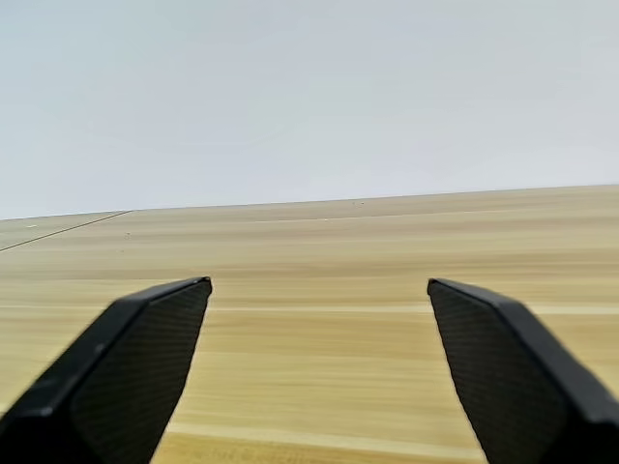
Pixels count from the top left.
Measured from the camera, point x=396, y=47 is 0.487 metres away.
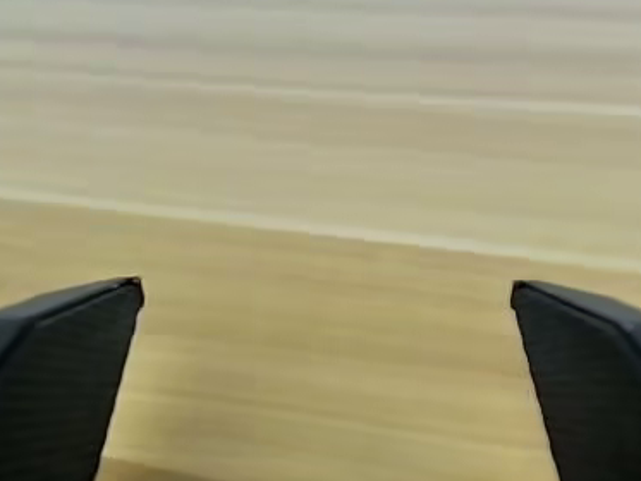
Measured from the camera, point x=335, y=328 is 0.147 metres away.
